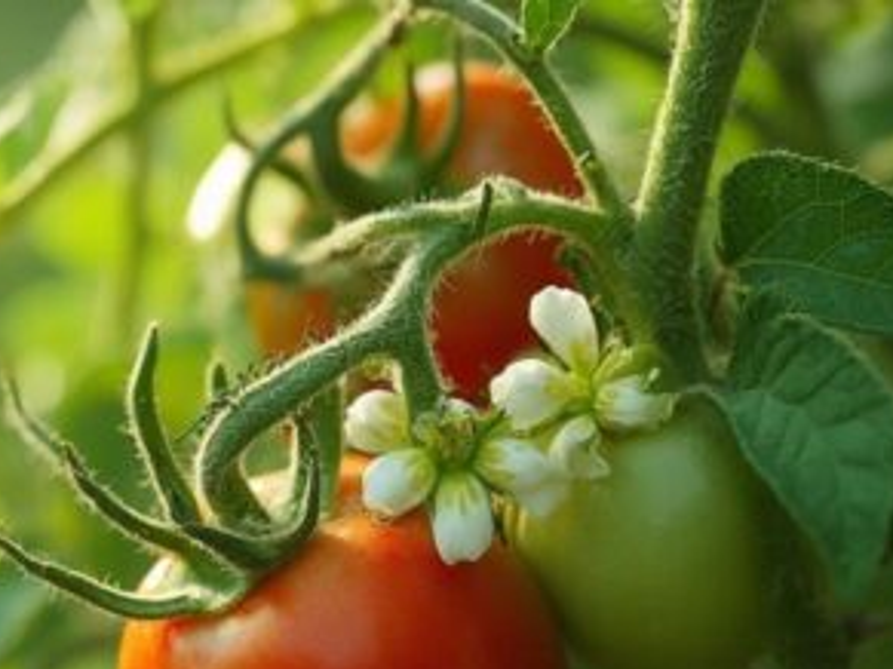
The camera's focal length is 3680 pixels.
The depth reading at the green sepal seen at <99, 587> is 19.5 inches.
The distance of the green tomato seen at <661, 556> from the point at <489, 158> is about 4.1 inches.
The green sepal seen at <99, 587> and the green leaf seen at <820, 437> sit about 3.9 inches from each other.
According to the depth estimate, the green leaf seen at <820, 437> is 18.3 inches from the camera.
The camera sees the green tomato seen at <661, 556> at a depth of 19.2 inches.
